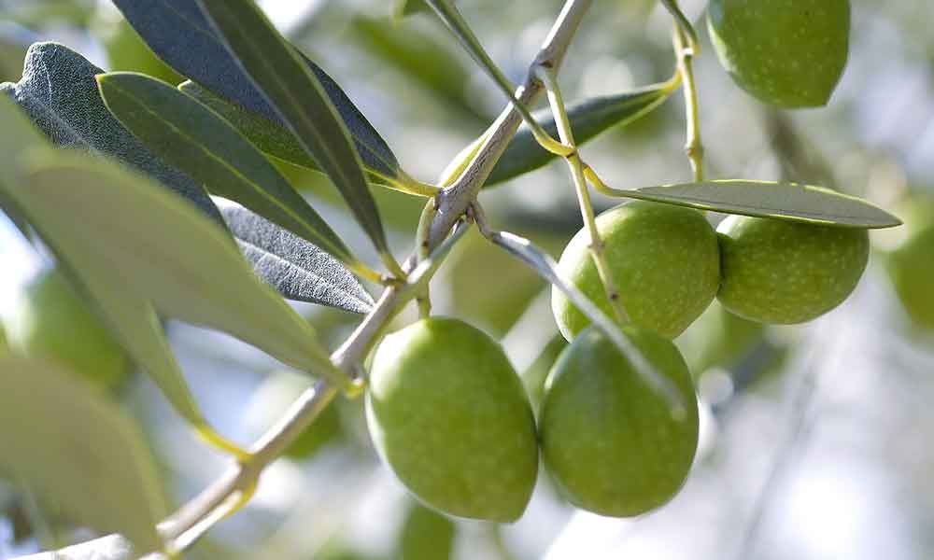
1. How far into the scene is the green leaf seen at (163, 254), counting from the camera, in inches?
It's 7.1 inches away.
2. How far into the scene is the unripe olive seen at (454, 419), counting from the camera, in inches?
It's 7.7 inches away.
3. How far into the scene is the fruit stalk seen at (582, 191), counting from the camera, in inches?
It's 8.3 inches away.
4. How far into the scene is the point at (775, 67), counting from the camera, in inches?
It's 9.7 inches away.
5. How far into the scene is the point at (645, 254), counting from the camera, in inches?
It's 8.8 inches away.
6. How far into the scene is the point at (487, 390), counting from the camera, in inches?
It's 7.8 inches away.
